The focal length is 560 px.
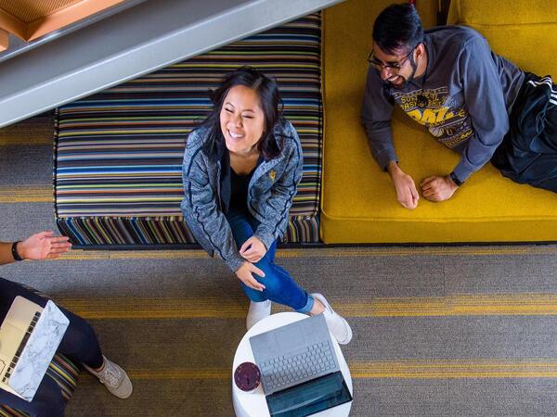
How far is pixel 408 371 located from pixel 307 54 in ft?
4.70

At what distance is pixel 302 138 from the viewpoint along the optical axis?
227 centimetres

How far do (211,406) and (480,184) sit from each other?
1451mm

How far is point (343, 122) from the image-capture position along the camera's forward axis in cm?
231

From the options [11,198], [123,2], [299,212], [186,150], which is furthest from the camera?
[11,198]

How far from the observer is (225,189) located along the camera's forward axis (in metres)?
1.97

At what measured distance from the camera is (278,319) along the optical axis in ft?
6.87

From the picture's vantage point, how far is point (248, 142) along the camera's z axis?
5.65 feet

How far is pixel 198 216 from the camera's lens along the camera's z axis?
197 cm

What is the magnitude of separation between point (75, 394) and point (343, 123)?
1.63m

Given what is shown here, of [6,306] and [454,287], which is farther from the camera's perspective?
[454,287]

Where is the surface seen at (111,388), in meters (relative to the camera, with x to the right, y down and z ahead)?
(-0.71, 0.77, 2.36)

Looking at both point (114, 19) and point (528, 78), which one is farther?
point (528, 78)

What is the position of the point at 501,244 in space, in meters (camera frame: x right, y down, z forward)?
(1.03, 0.16, 2.56)

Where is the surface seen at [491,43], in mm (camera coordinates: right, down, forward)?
(866, -674, 2260)

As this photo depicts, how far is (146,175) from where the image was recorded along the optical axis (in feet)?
7.46

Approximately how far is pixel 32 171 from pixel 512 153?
2.22 meters

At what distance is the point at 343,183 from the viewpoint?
2.24 metres

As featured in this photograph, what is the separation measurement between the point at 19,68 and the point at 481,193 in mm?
1797

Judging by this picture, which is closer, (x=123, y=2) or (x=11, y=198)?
(x=123, y=2)

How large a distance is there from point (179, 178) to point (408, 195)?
0.92m

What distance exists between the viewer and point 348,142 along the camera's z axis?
2293 mm

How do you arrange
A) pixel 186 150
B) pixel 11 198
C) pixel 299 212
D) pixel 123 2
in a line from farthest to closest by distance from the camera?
pixel 11 198 > pixel 299 212 > pixel 186 150 > pixel 123 2
